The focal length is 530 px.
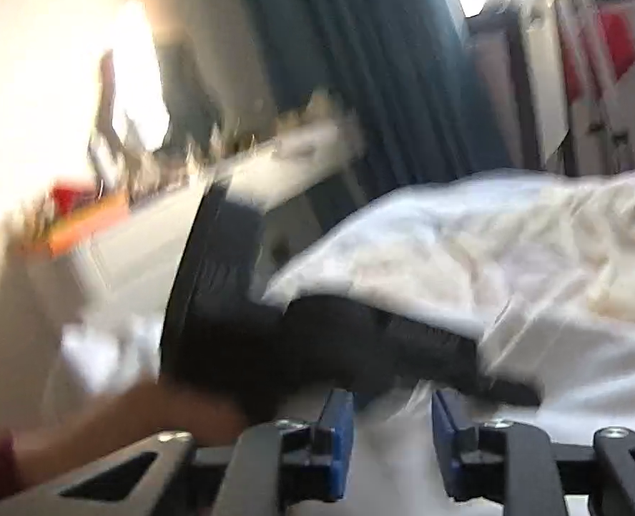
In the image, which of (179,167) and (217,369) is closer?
(217,369)

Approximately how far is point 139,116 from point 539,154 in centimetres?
129.8

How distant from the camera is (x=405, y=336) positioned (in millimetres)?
235

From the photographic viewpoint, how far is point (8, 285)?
4.674 ft

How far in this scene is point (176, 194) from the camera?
58.22 inches

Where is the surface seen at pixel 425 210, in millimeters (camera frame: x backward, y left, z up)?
(-638, -130, 58)

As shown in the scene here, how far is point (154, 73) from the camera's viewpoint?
1.739 m

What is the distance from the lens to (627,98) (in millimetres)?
1355

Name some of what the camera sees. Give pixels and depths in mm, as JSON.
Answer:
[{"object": "drying rack", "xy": [581, 45], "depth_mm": 1222}]

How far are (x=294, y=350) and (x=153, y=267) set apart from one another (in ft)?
4.092

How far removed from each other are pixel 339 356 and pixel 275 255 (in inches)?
77.05

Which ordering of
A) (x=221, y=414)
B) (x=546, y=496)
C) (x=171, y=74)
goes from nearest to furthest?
(x=546, y=496)
(x=221, y=414)
(x=171, y=74)

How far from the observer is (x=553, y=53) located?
3.509ft

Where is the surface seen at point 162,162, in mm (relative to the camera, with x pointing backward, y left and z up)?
(-1715, 521, 319)

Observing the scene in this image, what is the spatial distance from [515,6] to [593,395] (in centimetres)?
84.0

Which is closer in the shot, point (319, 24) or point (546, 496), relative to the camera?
point (546, 496)

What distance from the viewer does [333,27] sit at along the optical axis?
1904 millimetres

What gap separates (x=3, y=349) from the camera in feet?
4.611
